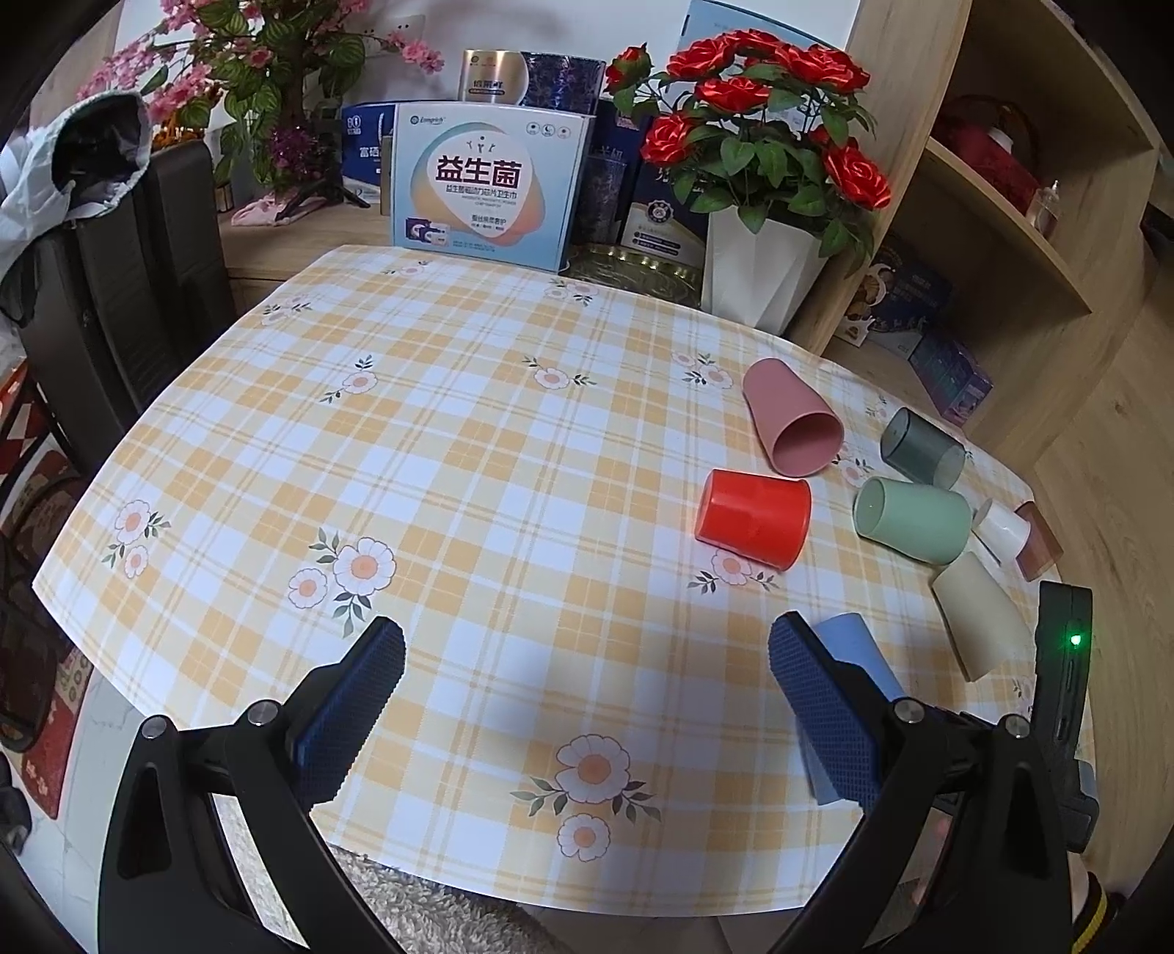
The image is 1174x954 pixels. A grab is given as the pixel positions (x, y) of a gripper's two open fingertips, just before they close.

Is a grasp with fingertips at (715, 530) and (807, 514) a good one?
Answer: No

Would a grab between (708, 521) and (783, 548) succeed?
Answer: No

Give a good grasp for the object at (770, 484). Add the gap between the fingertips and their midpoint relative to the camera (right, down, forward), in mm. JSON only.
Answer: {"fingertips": [[687, 511], [801, 556]], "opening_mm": 88, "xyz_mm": [107, 31, 282]}

